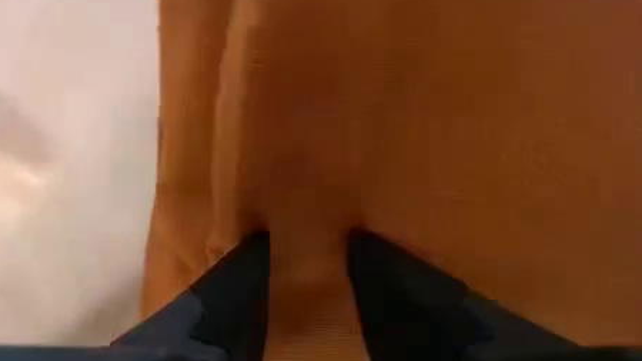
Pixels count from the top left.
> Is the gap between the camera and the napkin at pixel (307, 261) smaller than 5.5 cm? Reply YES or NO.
NO
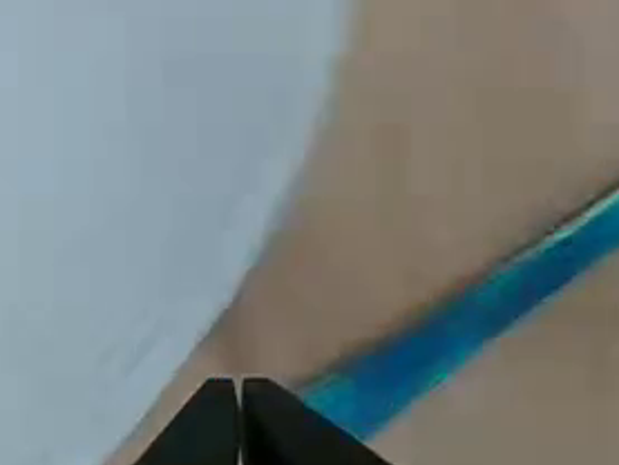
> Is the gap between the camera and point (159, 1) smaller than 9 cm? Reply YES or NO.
NO
